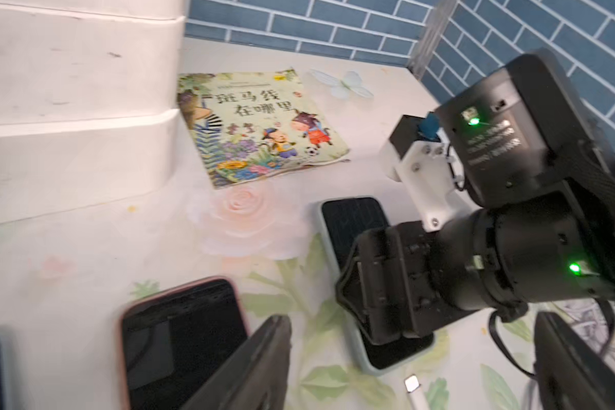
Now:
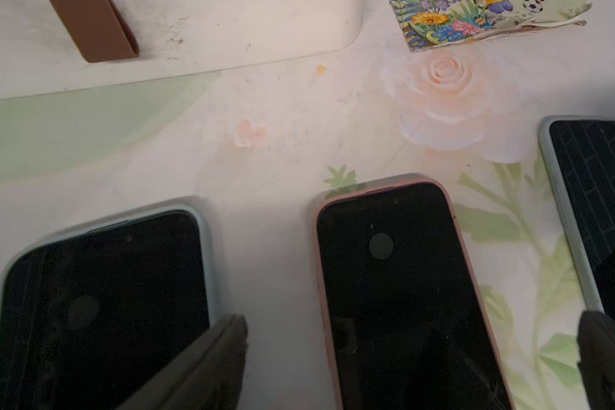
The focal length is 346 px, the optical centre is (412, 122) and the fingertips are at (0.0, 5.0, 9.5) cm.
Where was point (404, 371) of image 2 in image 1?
out of view
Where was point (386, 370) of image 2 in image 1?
out of view
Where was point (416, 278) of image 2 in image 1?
[205, 350]
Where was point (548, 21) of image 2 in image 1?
[322, 161]
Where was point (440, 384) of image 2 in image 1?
out of view
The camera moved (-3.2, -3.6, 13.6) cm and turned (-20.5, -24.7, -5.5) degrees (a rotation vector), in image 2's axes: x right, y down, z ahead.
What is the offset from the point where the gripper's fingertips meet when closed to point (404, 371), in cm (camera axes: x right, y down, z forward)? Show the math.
Match in image 1: out of view, so can't triangulate
Estimated depth ≈ 15.0 cm
Right of the camera ≈ -0.3 cm
Down from the camera ≈ 10.1 cm
From the fingertips = (right, down, depth) - fingertips = (-0.3, 10.1, 15.0) - (0.0, 5.0, 9.5) = (-0.3, 5.1, 5.5) cm
Between the fingers? no
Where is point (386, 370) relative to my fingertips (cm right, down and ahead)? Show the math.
Match in image 1: out of view, so can't triangulate
Estimated depth ≈ 14.8 cm
Right of the camera ≈ -1.1 cm
Down from the camera ≈ 9.9 cm
From the fingertips = (right, down, depth) - fingertips = (-1.1, 9.9, 14.8) - (0.0, 5.0, 9.5) = (-1.1, 4.9, 5.3) cm
Between the fingers? no
